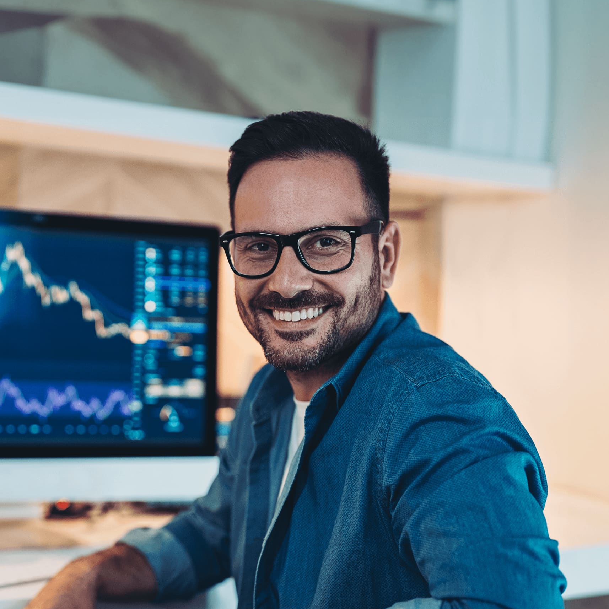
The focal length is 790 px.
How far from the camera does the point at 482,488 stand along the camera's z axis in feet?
2.25

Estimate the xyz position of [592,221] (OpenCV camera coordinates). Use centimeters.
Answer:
(56, -16, 153)

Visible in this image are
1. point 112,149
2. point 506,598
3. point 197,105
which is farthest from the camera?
point 197,105

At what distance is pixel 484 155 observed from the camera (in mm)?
1614

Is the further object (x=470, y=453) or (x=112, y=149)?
(x=112, y=149)

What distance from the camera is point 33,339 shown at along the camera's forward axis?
1287mm

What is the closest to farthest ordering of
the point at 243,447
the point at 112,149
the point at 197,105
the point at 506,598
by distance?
1. the point at 506,598
2. the point at 243,447
3. the point at 112,149
4. the point at 197,105

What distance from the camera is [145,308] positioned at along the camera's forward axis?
1349 mm

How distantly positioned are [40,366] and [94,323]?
0.11m

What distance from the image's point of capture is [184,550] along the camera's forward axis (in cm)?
110

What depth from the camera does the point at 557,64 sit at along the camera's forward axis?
5.37ft

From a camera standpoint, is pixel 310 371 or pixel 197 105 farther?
pixel 197 105

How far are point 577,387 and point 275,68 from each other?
98cm

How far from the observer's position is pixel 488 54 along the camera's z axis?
1646 millimetres

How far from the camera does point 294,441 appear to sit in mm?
1082

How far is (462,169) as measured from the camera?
153 centimetres

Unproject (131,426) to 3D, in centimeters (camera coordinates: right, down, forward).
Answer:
(-29, 21, 132)

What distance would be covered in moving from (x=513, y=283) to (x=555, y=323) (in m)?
0.14

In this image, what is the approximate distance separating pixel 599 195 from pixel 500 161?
0.20m

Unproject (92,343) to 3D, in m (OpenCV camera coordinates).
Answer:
(-0.36, 0.07, 1.32)

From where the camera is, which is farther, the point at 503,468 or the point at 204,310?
the point at 204,310

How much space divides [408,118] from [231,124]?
580mm

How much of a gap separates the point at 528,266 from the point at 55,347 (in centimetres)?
97
